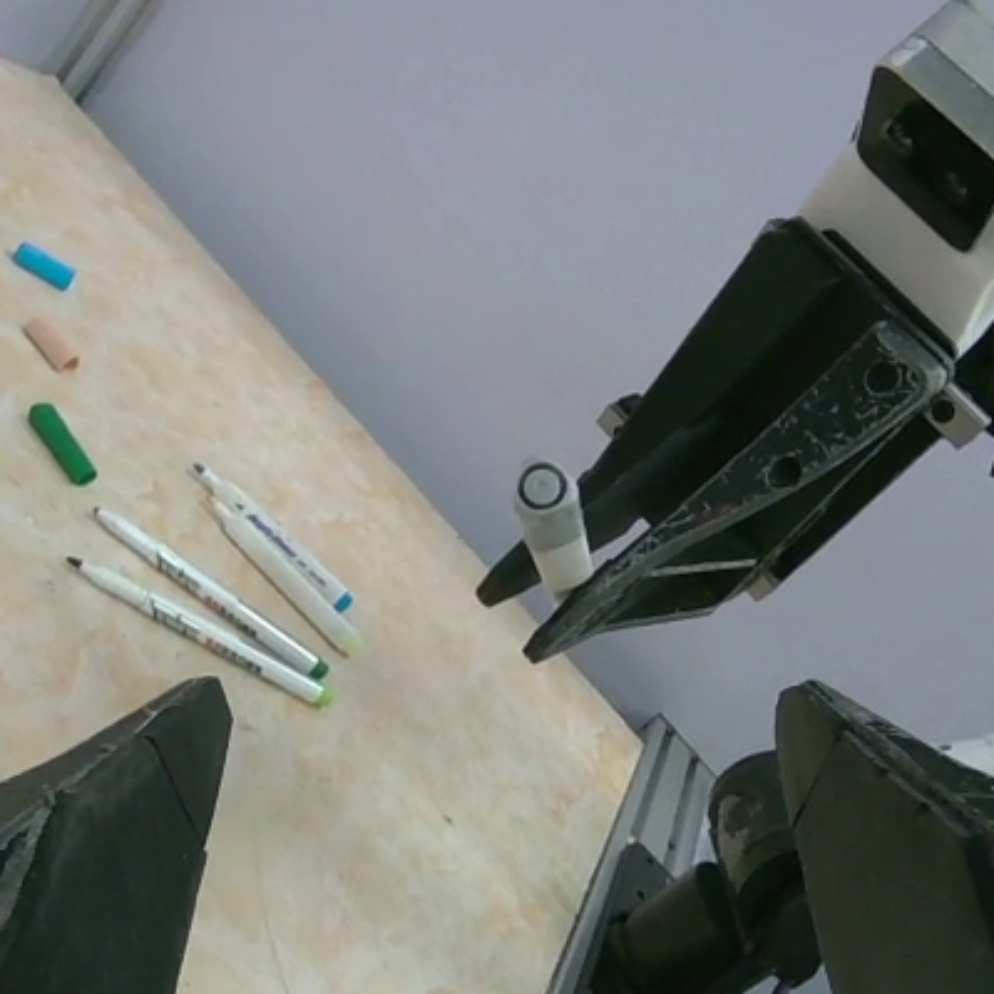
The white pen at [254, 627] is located 32.8 centimetres from the end effector's fingertips.
